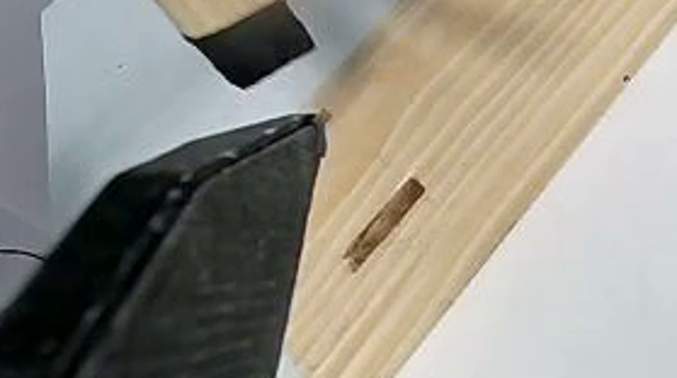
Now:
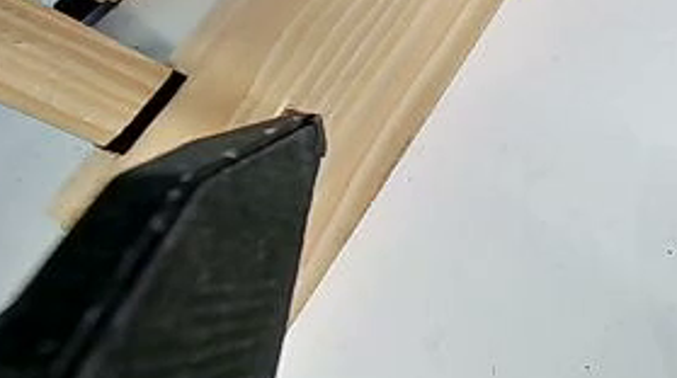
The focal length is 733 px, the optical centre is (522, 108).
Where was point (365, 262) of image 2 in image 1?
[491, 305]
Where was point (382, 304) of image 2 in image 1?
[507, 346]
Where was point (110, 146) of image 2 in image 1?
hidden
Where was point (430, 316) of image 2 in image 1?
[551, 364]
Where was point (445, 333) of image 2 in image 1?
out of view
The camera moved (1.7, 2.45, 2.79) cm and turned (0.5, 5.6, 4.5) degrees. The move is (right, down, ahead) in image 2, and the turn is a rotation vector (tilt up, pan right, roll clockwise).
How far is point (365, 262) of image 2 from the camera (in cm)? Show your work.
Match in image 1: (491, 305)
Lens distortion: small
With the camera's turn undone = (491, 305) rotated by (-0.5, -5.6, -4.5) degrees = (435, 318)
Parallax in x = 435 − 365 = 70 px
Pixels from centre = 435 − 522 = -87 px
Depth = (focal length × move right − pixels from centre × move ahead) ÷ parallax = (733 × 1.7 − (-87) × 2.79) ÷ 70 = (1246.1 − (-242.73)) ÷ 70 = 1488.83 ÷ 70 = 21.3 cm
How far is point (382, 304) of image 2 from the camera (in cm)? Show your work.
Match in image 1: (507, 346)
Lens distortion: small
With the camera's turn undone = (507, 346) rotated by (-0.5, -5.6, -4.5) degrees = (454, 358)
Parallax in x = 454 − 382 = 72 px
Pixels from centre = 454 − 522 = -68 px
Depth = (focal length × move right − pixels from centre × move ahead) ÷ parallax = (733 × 1.7 − (-68) × 2.79) ÷ 72 = (1246.1 − (-189.72)) ÷ 72 = 1435.82 ÷ 72 = 19.9 cm
